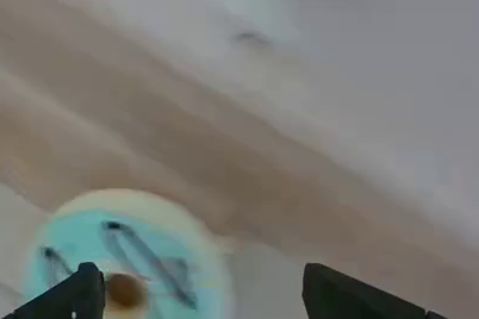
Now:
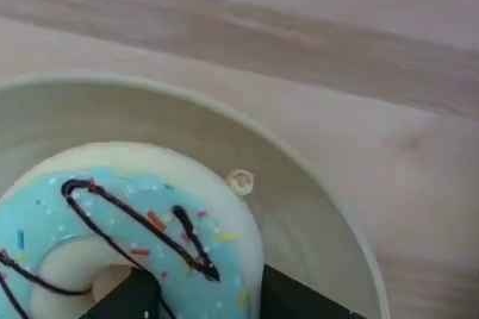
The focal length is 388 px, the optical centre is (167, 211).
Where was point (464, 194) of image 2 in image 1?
out of view
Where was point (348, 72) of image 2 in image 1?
out of view
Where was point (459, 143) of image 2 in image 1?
out of view
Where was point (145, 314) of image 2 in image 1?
on the gripper
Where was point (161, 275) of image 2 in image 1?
moved
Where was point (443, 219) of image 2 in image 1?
out of view
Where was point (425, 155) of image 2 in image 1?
out of view
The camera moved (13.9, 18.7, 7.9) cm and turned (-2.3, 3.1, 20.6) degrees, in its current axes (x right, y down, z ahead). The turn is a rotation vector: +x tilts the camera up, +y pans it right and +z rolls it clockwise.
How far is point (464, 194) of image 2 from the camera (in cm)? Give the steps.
In image 1: out of view, so can't triangulate
Depth by eye ≈ 13.7 cm
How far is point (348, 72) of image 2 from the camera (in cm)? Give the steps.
In image 1: out of view, so can't triangulate
Depth by eye ≈ 12.5 cm
